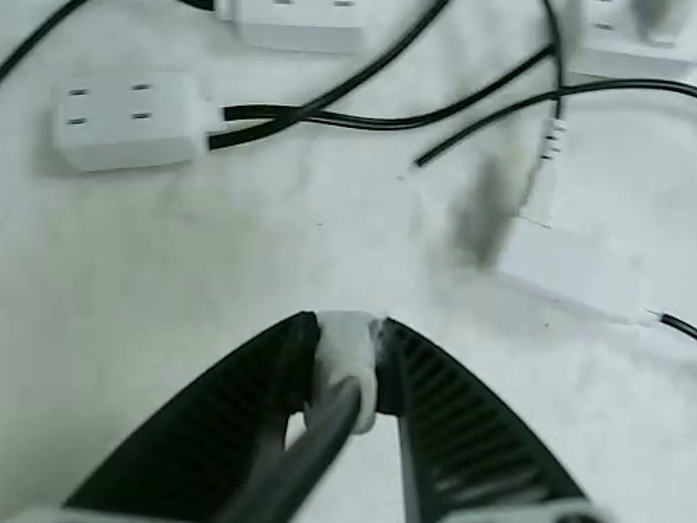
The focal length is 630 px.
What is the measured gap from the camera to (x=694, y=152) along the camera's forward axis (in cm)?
23.7

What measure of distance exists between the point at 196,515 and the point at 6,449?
0.163 m

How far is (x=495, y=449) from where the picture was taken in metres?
0.094

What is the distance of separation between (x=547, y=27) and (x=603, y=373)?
135mm

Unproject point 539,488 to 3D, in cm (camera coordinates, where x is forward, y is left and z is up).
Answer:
(8.6, -2.6, -3.0)

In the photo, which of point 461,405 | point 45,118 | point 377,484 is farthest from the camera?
point 45,118

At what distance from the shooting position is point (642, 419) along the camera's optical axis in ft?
0.705

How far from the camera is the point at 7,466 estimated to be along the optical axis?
21.0 centimetres

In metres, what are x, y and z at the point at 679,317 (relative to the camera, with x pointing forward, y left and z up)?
(0.223, -0.116, -0.020)

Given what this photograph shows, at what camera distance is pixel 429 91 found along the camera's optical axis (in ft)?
0.794

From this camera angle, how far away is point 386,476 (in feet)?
0.692

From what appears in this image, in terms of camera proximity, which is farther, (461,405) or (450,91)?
(450,91)

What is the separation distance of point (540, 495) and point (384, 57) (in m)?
0.192

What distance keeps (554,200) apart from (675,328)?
2.39 inches

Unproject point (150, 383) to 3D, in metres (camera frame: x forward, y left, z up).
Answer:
(0.217, 0.067, -0.041)

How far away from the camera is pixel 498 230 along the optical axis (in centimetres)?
23.0

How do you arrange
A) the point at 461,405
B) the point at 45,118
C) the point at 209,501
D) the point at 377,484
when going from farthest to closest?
the point at 45,118, the point at 377,484, the point at 461,405, the point at 209,501

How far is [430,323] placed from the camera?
222 millimetres

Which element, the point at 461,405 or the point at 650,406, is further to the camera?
the point at 650,406

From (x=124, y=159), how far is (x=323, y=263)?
80mm

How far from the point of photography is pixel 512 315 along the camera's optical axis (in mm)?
223

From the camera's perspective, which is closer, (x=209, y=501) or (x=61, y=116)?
(x=209, y=501)

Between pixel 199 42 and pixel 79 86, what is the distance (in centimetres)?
5.1
